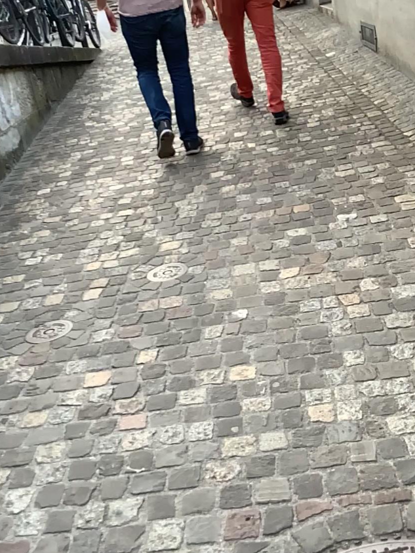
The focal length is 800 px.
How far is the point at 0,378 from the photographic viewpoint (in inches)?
118

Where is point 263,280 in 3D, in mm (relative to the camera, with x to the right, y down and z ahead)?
(232, 18, 3302)

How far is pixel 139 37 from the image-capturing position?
16.0ft

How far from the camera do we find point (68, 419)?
105 inches

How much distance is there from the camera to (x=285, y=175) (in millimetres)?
4484

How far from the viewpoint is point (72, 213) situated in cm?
453

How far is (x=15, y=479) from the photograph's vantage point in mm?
2430

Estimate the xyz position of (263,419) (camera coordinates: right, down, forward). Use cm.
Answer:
(17, 44, 245)

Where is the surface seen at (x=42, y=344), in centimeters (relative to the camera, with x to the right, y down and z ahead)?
(-64, 26, 318)

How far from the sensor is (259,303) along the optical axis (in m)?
3.13

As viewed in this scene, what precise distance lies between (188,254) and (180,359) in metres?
0.93

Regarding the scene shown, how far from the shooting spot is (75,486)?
7.68 feet

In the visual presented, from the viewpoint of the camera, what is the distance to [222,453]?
235 cm
